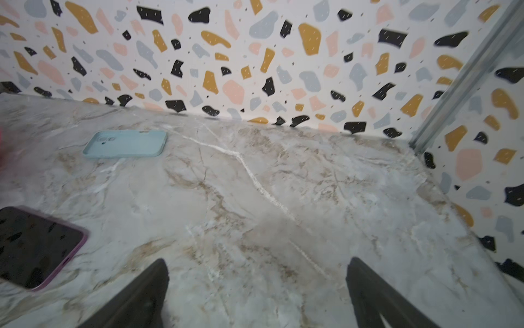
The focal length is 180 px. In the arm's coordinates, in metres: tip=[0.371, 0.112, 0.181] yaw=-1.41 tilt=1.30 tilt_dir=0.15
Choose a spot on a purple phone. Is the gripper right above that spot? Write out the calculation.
Purple phone: at (41, 242)
Going straight down, the gripper lands at: (251, 327)
Gap right in the image ≈ -0.288 m
Gap up in the image ≈ 0.084 m
Image right, in the arm's axes = (cos(yaw), sin(yaw)) = (cos(-1.41), sin(-1.41)) = (0.160, -0.987)
Image up, in the arm's axes = (-sin(yaw), cos(yaw)) = (0.987, 0.160)
Move = gap right × image right + gap up × image up = -0.288 × (0.160, -0.987) + 0.084 × (0.987, 0.160) = (0.037, 0.298) m
New position = tip + move = (0.371, 0.112) + (0.037, 0.298) = (0.408, 0.410) m
Distance to move = √(0.037² + 0.298²) = 0.300 m
Lined up (within 0.02 m)? 0.300 ≥ 0.02, so no
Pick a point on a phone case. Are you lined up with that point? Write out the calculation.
Phone case: at (117, 144)
Going straight down, the gripper lands at: (251, 327)
Gap right in the image ≈ -0.297 m
Gap up in the image ≈ 0.288 m
Image right, in the arm's axes = (cos(yaw), sin(yaw)) = (cos(-1.41), sin(-1.41)) = (0.160, -0.987)
Image up, in the arm's axes = (-sin(yaw), cos(yaw)) = (0.987, 0.160)
Move = gap right × image right + gap up × image up = -0.297 × (0.160, -0.987) + 0.288 × (0.987, 0.160) = (0.237, 0.339) m
New position = tip + move = (0.371, 0.112) + (0.237, 0.339) = (0.608, 0.451) m
Distance to move = √(0.237² + 0.339²) = 0.414 m
Lined up (within 0.02 m)? 0.414 ≥ 0.02, so no
